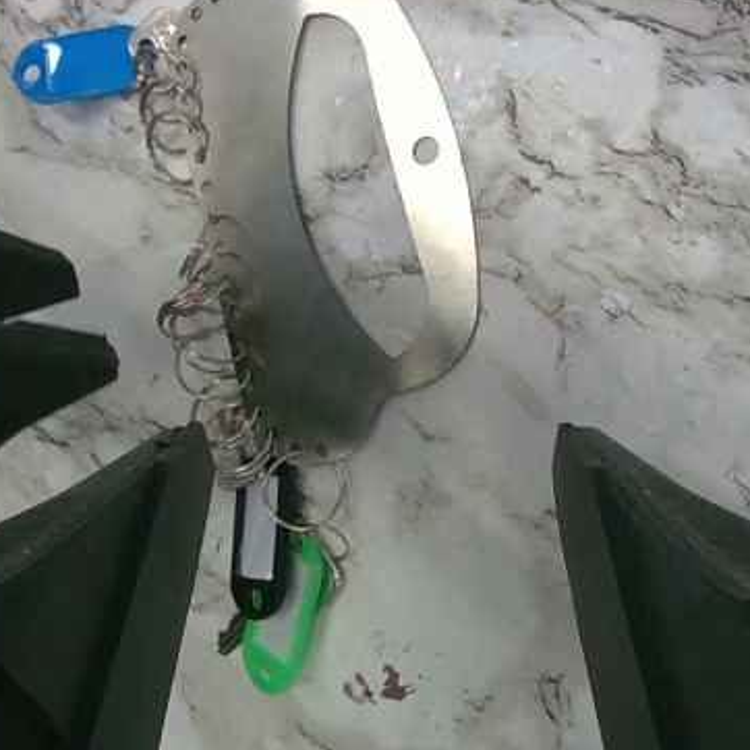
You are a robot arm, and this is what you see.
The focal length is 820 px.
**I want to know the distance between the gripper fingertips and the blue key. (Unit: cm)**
18.7 cm

